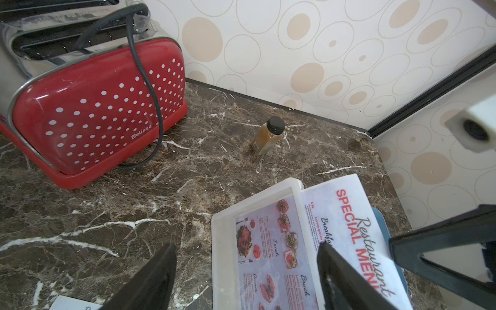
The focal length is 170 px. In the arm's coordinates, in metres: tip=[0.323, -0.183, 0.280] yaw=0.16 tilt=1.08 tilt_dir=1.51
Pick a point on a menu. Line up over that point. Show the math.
Menu: at (276, 283)
Where the gripper would land: (189, 266)
Error right in the image ≈ 0.082 m
Error up in the image ≈ -0.019 m
Image right, in the arm's axes = (cos(yaw), sin(yaw)) = (cos(0.16), sin(0.16)) = (0.987, 0.159)
Image up, in the arm's axes = (-sin(yaw), cos(yaw)) = (-0.159, 0.987)
Move = error right × image right + error up × image up = 0.082 × (0.987, 0.159) + (-0.019) × (-0.159, 0.987) = (0.084, -0.006) m
New position = tip + move = (0.323, -0.183) + (0.084, -0.006) = (0.407, -0.189) m
Distance to move = √(0.084² + (-0.006)²) = 0.084 m
Lined up before the move (within 0.02 m)? 0.084 ≥ 0.02, so no
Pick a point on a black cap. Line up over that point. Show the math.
Black cap: at (276, 125)
Where the gripper would land: (189, 266)
Error right in the image ≈ 0.138 m
Error up in the image ≈ 0.255 m
Image right, in the arm's axes = (cos(yaw), sin(yaw)) = (cos(0.16), sin(0.16)) = (0.987, 0.159)
Image up, in the arm's axes = (-sin(yaw), cos(yaw)) = (-0.159, 0.987)
Move = error right × image right + error up × image up = 0.138 × (0.987, 0.159) + 0.255 × (-0.159, 0.987) = (0.096, 0.274) m
New position = tip + move = (0.323, -0.183) + (0.096, 0.274) = (0.419, 0.091) m
Distance to move = √(0.096² + 0.274²) = 0.290 m
Lined up before the move (within 0.02 m)? 0.290 ≥ 0.02, so no
